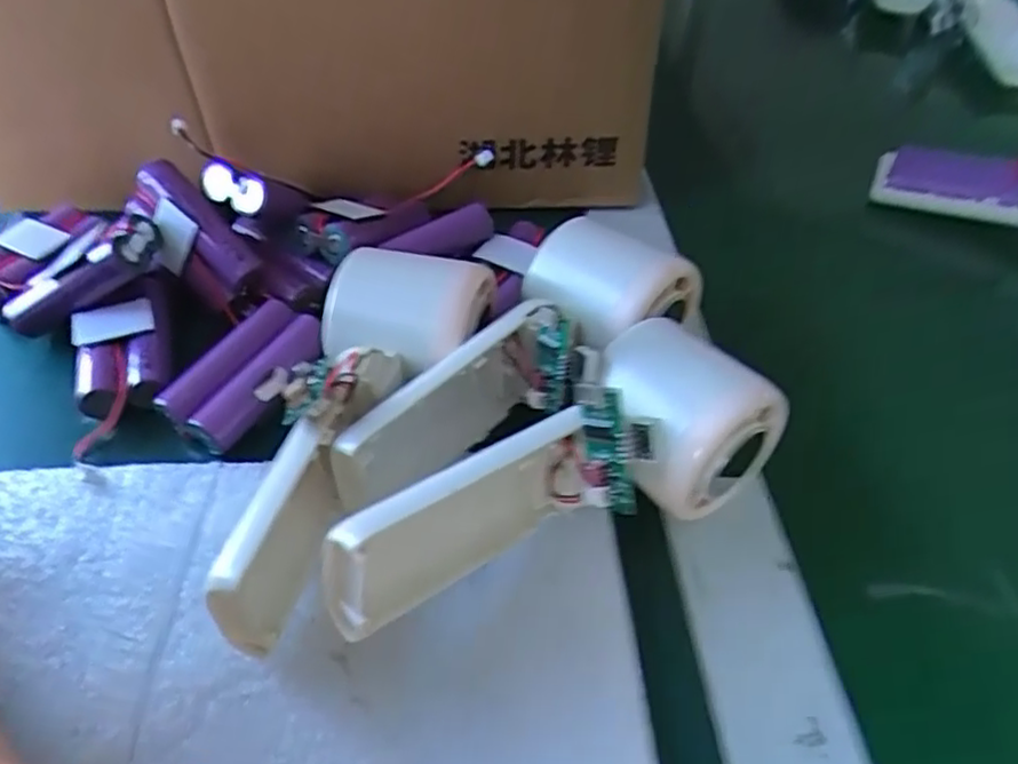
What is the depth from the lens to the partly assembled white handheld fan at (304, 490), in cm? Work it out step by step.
Edge pixels: (467, 260), (224, 635)
True size across the view ≈ 15.5 cm
Size in pixels = √((467 - 224)² + (635 - 260)²) = 447 px
Focal length ≈ 770 px
Distance = focal length · true size / size in pixels = 770 · 15.5 / 447 = 26.7 cm
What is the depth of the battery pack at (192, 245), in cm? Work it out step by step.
Edge pixels: (137, 171), (251, 290)
True size across the view ≈ 7.2 cm
Size in pixels = √((251 - 137)² + (290 - 171)²) = 165 px
Distance = focal length · true size / size in pixels = 770 · 7.2 / 165 = 33.6 cm
